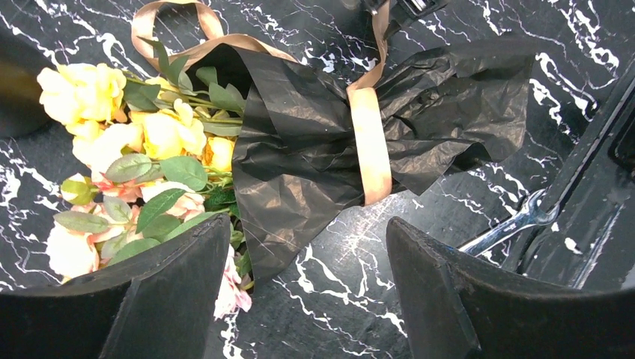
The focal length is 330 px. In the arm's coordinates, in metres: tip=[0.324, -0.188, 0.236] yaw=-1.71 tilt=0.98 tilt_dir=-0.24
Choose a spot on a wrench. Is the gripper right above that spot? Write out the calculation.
Wrench: at (530, 217)
Spot straight below the gripper: (285, 218)
Gap right in the picture ≈ 0.309 m
Gap up in the picture ≈ 0.000 m
Picture right, in the arm's axes = (cos(yaw), sin(yaw)) = (cos(-1.71), sin(-1.71)) = (-0.139, -0.990)
Picture up, in the arm's axes = (-sin(yaw), cos(yaw)) = (0.990, -0.139)
Move = gap right · picture right + gap up · picture up = 0.309 · (-0.139, -0.990) + 0.000 · (0.990, -0.139) = (-0.043, -0.306) m
Target = tip + move = (0.324, -0.188) + (-0.043, -0.306) = (0.281, -0.494) m
Length of the move = √((-0.043)² + (-0.306)²) = 0.309 m
Lined up (within 0.02 m)? 0.309 ≥ 0.02, so no
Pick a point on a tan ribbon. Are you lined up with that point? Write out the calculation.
Tan ribbon: at (360, 91)
Spot straight below the gripper: (285, 218)
Gap right in the picture ≈ 0.067 m
Gap up in the picture ≈ 0.117 m
Picture right, in the arm's axes = (cos(yaw), sin(yaw)) = (cos(-1.71), sin(-1.71)) = (-0.139, -0.990)
Picture up, in the arm's axes = (-sin(yaw), cos(yaw)) = (0.990, -0.139)
Move = gap right · picture right + gap up · picture up = 0.067 · (-0.139, -0.990) + 0.117 · (0.990, -0.139) = (0.107, -0.083) m
Target = tip + move = (0.324, -0.188) + (0.107, -0.083) = (0.431, -0.271) m
Length of the move = √(0.107² + (-0.083)²) = 0.135 m
Lined up (within 0.02 m)? 0.135 ≥ 0.02, so no
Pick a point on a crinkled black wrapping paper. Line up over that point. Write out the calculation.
Crinkled black wrapping paper: at (453, 95)
Spot straight below the gripper: (285, 218)
Gap right in the picture ≈ 0.175 m
Gap up in the picture ≈ 0.129 m
Picture right, in the arm's axes = (cos(yaw), sin(yaw)) = (cos(-1.71), sin(-1.71)) = (-0.139, -0.990)
Picture up, in the arm's axes = (-sin(yaw), cos(yaw)) = (0.990, -0.139)
Move = gap right · picture right + gap up · picture up = 0.175 · (-0.139, -0.990) + 0.129 · (0.990, -0.139) = (0.103, -0.191) m
Target = tip + move = (0.324, -0.188) + (0.103, -0.191) = (0.427, -0.379) m
Length of the move = √(0.103² + (-0.191)²) = 0.217 m
Lined up to begin with (within 0.02 m)? 0.217 ≥ 0.02, so no
